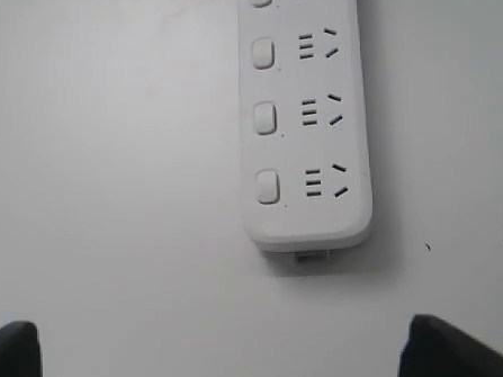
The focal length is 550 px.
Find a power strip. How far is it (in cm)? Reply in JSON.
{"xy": [305, 156], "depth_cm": 30.6}
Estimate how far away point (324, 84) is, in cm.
31.4
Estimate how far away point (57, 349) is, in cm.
35.6
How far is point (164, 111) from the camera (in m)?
0.373
